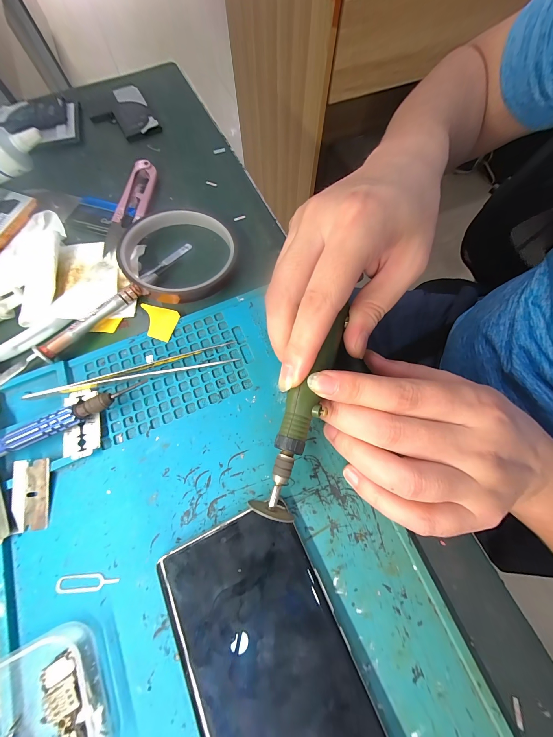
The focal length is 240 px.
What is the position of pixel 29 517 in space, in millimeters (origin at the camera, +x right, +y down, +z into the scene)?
(-142, 86, 138)

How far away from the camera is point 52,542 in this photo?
136 millimetres

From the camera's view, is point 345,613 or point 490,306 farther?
point 490,306

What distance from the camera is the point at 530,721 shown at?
4.49 inches

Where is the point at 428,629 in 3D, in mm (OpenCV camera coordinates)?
(78, 133, 123)

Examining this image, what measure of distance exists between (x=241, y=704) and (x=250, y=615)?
32 millimetres

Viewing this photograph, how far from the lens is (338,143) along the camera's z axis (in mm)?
1048

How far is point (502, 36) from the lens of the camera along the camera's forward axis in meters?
0.20

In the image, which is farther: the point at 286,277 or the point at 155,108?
the point at 155,108

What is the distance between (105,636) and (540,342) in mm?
403

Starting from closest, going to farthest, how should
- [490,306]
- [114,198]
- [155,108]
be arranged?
[114,198] < [155,108] < [490,306]

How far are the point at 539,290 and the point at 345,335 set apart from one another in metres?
0.27

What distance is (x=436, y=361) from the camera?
14.92 inches

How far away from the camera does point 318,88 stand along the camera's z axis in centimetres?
51.4

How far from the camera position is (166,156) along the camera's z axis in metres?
0.23

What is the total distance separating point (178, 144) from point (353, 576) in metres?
0.38

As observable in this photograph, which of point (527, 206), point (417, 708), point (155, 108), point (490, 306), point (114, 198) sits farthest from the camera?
point (527, 206)

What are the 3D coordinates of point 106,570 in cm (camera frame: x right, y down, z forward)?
(-9.3, 11.1, 13.2)

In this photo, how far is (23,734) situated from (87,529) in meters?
0.08

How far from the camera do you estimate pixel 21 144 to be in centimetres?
19.5

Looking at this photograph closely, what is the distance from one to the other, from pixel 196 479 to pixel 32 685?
0.11 meters

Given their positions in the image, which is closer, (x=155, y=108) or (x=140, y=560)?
(x=140, y=560)

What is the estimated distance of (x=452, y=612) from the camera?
12.6 cm
